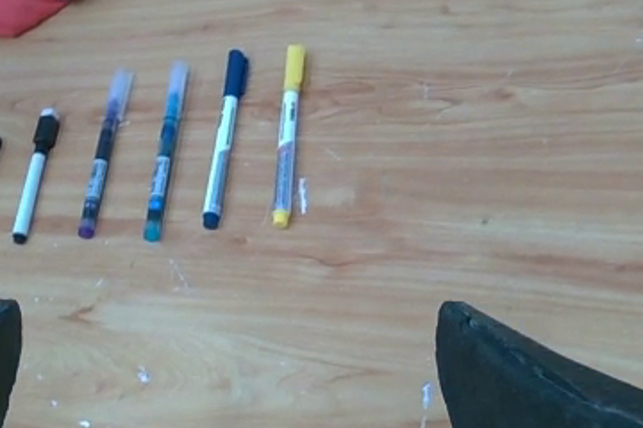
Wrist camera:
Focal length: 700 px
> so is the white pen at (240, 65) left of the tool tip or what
No.
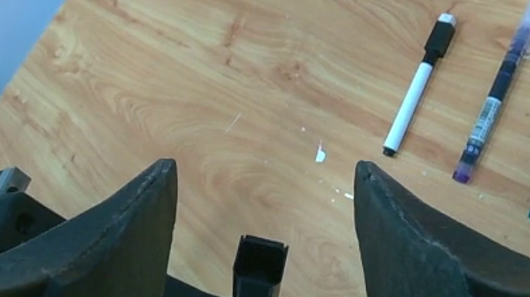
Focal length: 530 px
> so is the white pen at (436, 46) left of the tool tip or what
No.
